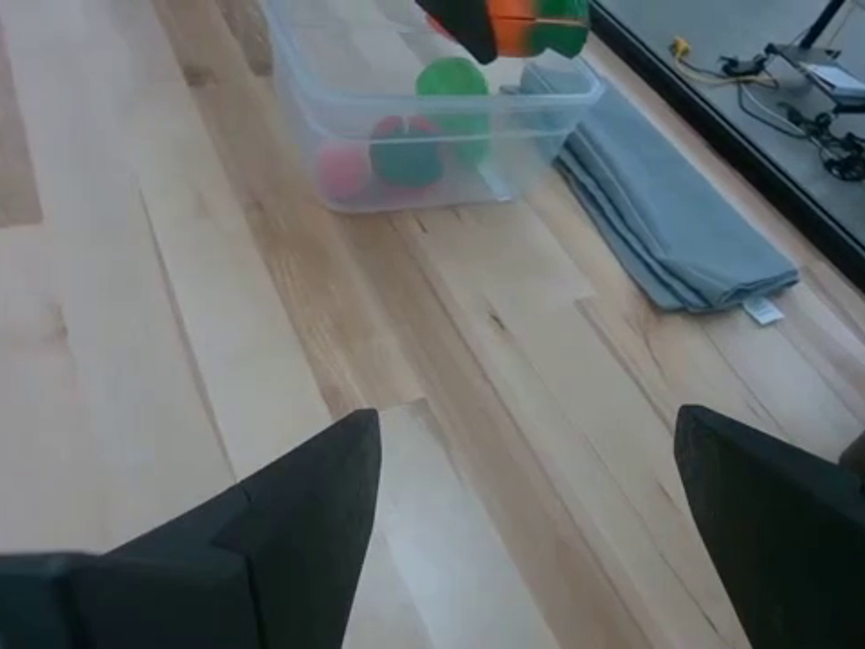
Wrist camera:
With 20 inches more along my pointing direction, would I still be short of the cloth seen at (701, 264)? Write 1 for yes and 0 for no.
0

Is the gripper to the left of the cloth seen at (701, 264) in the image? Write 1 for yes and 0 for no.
1

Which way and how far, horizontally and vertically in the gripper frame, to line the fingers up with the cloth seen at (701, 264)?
5.3 inches to the right and 1.4 inches down

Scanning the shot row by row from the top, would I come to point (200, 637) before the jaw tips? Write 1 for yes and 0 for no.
0

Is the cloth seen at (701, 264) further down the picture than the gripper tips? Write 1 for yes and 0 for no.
0

